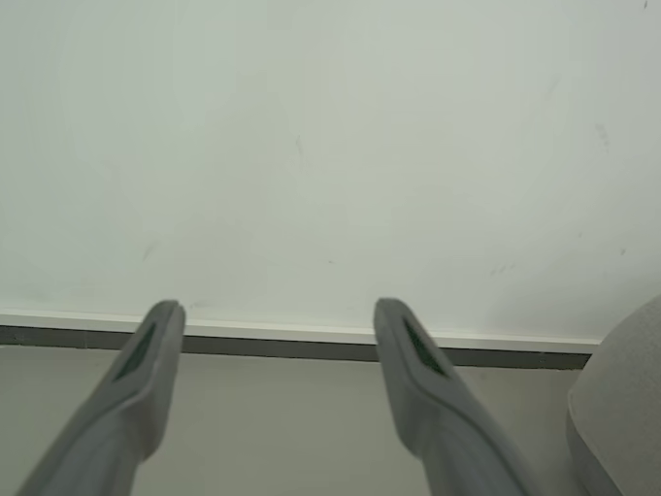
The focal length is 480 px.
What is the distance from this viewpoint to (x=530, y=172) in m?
0.728

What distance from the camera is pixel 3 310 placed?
67.9 centimetres

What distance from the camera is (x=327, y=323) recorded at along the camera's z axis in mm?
803

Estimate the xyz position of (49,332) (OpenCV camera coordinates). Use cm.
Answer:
(-45.4, 13.6, 70.4)

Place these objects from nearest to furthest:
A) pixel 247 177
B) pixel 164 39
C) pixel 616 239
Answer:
pixel 164 39 → pixel 247 177 → pixel 616 239

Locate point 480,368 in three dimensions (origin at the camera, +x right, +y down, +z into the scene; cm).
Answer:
(27.6, 22.4, 89.8)

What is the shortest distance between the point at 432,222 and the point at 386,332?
658 mm

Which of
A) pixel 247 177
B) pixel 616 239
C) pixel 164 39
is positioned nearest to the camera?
pixel 164 39

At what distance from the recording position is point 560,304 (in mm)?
866

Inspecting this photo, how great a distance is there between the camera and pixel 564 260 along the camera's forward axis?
81.9 centimetres

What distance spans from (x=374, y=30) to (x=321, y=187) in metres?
0.208

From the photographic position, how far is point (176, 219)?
665 millimetres

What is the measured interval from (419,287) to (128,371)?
738mm

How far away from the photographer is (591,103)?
692 millimetres

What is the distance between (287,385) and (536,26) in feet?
2.008

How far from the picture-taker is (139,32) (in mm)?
547

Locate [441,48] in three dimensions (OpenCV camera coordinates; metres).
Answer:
(0.136, -0.248, 0.621)

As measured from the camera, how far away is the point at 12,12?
20.05 inches

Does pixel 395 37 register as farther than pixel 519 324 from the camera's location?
No

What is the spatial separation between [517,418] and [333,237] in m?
0.432

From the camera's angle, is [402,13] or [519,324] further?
[519,324]

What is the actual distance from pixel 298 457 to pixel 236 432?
9.7cm

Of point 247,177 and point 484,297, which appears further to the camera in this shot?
point 484,297
